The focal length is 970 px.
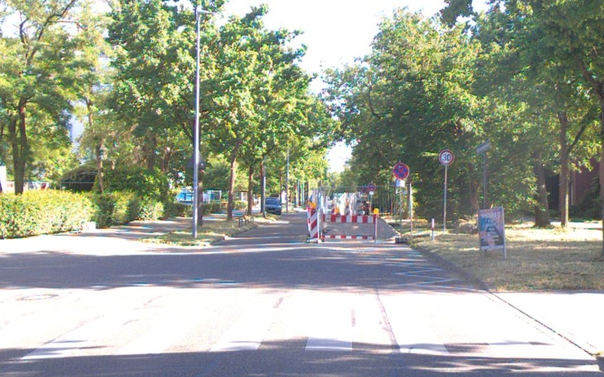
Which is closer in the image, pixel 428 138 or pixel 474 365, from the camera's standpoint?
pixel 474 365

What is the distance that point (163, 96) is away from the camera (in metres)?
41.5

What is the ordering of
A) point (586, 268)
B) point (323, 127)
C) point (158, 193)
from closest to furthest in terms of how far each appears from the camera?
1. point (586, 268)
2. point (158, 193)
3. point (323, 127)

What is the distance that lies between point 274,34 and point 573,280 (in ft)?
102

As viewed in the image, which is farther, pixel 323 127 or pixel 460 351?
pixel 323 127

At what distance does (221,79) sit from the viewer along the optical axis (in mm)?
43383

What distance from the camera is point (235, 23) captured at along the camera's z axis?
4836cm

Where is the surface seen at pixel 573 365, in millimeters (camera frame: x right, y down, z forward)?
(2584, 1610, 9129)

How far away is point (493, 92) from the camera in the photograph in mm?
39998

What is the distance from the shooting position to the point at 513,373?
28.3 feet

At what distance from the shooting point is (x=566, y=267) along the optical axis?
1898cm

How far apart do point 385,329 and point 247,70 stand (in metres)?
31.8

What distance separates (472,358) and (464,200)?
40984mm

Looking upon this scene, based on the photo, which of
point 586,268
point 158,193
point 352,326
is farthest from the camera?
point 158,193

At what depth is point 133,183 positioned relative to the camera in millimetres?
59481

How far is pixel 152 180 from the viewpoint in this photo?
61250 mm

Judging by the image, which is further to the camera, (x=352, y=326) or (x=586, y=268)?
(x=586, y=268)

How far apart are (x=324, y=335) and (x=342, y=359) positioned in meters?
1.74

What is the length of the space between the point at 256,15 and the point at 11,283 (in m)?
29.2

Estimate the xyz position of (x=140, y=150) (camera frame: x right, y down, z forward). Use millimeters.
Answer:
(-10222, -2261, 62569)

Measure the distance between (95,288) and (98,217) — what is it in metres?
28.5

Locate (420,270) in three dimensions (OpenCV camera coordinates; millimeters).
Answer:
(2629, 1720, 21421)

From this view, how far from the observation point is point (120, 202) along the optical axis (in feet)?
162
